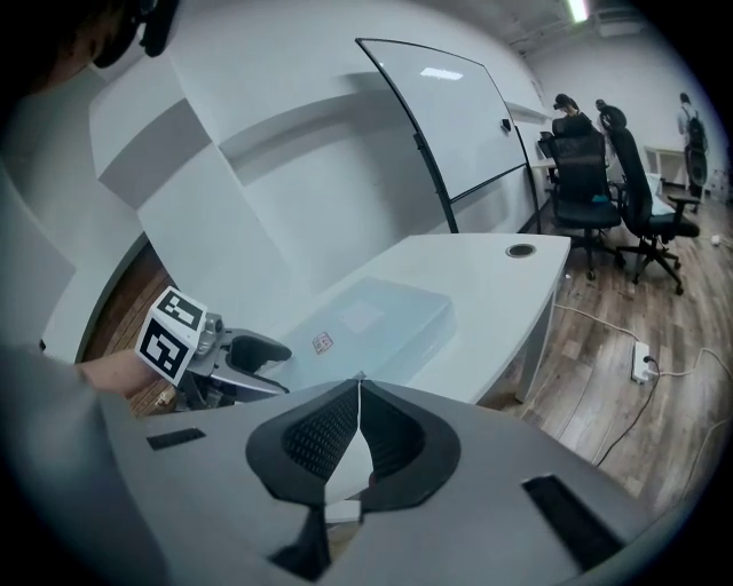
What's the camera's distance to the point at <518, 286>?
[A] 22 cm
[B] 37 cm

A

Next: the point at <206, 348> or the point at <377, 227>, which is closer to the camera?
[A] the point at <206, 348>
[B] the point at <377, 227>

A

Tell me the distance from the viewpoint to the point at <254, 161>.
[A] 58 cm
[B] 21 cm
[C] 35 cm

A

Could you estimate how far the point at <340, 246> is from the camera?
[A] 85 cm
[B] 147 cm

A

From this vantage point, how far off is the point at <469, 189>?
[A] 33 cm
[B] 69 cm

B

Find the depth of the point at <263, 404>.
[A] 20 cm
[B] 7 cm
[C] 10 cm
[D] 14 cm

B

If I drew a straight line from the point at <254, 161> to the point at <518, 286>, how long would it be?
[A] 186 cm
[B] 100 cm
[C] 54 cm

B

